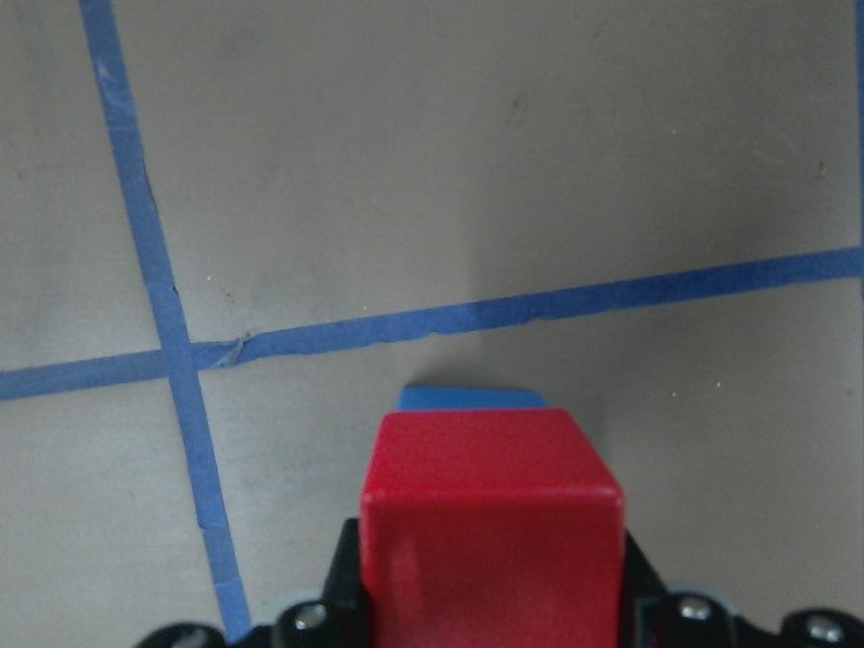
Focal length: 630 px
In this image, how far are the gripper's fingertips from the red block at pixel x=493, y=509? A rough figure will do. Don't use digits.

five centimetres

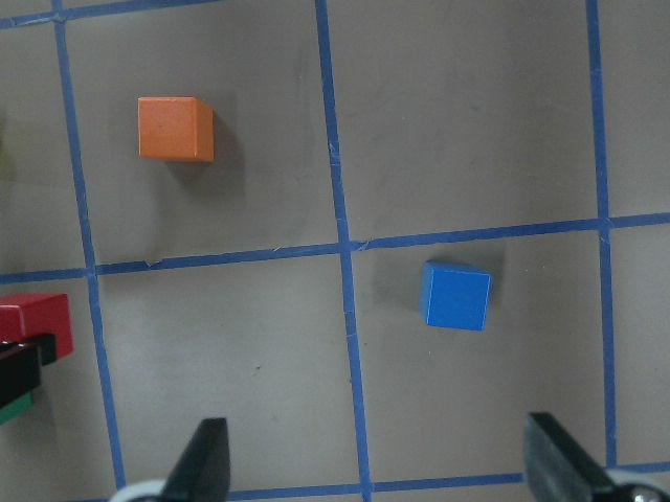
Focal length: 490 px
In this image, how far are the gripper's fingertips from the red block at pixel x=28, y=316? A rough figure will do. Don't use digits.

twenty-nine centimetres

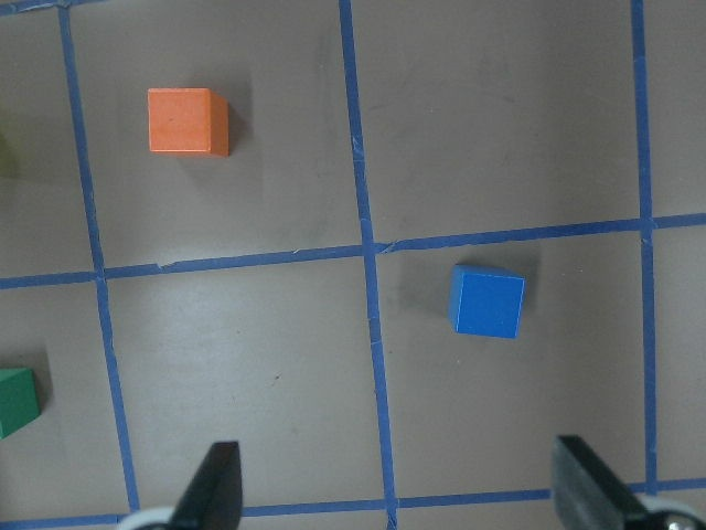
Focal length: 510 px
In this image, how far are the gripper's fingertips from the green cube at pixel x=18, y=394? A rough figure will do. Don't use digits.

forty-four centimetres

